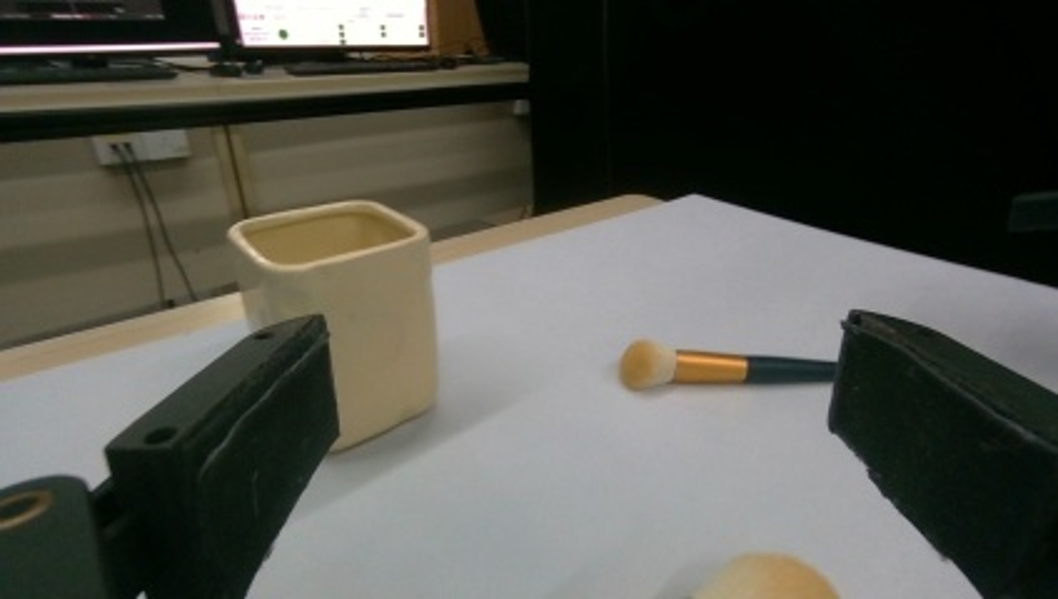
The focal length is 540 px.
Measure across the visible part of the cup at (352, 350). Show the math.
Physical span ~ 13.0 cm
Edges: (322, 205), (370, 435)
Apparent span = sqrt((370 - 322)**2 + (435 - 205)**2) = 235 px
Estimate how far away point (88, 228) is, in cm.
118.4
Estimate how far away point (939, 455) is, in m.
0.07
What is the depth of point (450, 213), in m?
1.86
